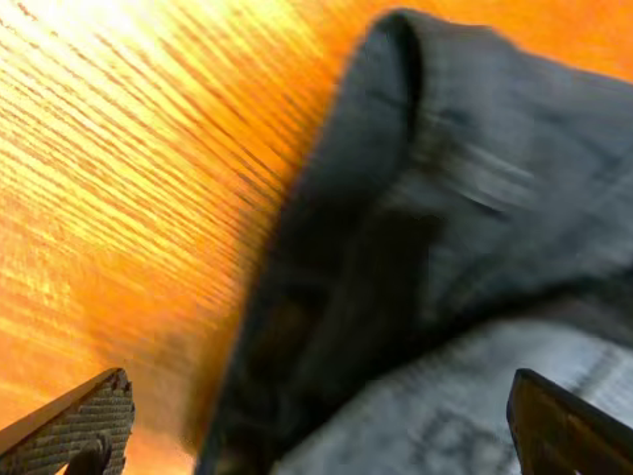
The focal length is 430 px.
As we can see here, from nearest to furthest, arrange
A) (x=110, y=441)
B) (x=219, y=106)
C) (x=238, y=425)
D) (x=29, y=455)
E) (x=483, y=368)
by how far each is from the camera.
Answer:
(x=29, y=455), (x=110, y=441), (x=219, y=106), (x=483, y=368), (x=238, y=425)

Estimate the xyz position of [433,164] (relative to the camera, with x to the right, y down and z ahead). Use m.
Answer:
(0.033, -0.020, 0.119)

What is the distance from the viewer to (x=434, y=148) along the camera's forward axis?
4.60 inches

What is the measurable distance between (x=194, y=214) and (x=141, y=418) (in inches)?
3.15

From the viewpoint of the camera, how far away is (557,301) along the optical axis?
150 mm

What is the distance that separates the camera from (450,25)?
0.11 meters

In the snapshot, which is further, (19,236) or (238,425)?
(238,425)

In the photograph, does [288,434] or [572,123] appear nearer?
[572,123]

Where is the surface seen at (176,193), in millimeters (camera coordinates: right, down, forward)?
(-38, -12, 116)

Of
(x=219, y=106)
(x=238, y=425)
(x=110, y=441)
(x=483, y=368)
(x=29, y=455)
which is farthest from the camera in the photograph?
(x=238, y=425)

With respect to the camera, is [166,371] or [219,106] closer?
[219,106]

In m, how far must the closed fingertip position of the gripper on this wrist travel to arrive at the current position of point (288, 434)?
0.07

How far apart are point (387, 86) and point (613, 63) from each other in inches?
2.81

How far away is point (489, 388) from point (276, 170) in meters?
0.10

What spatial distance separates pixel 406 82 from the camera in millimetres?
112

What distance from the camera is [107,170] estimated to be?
0.11m

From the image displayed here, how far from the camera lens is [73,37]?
0.10 meters

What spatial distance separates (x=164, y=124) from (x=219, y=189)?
2.2cm

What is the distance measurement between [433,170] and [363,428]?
0.276ft

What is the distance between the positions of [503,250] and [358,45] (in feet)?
0.26

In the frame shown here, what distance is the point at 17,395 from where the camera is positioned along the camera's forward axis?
0.13 metres

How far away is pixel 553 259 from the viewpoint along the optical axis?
5.68 inches

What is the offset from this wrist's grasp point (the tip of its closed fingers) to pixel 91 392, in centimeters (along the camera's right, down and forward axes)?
(-4.3, -0.5, -1.5)

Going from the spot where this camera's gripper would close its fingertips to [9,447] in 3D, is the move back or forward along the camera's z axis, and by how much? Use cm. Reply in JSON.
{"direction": "back", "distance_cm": 3.4}

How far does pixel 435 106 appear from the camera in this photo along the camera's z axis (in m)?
0.11

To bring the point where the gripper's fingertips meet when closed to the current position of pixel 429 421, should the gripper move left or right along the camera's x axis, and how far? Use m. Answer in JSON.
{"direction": "right", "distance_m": 0.036}

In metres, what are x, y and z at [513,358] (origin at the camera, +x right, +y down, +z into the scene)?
(0.065, 0.040, 0.138)
